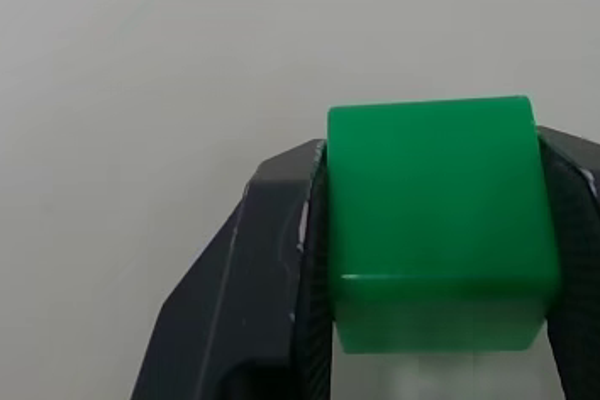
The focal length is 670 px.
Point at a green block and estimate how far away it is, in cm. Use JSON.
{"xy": [444, 265], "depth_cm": 7.6}
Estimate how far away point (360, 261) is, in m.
0.077
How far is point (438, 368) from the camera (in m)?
0.093
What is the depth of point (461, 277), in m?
0.075
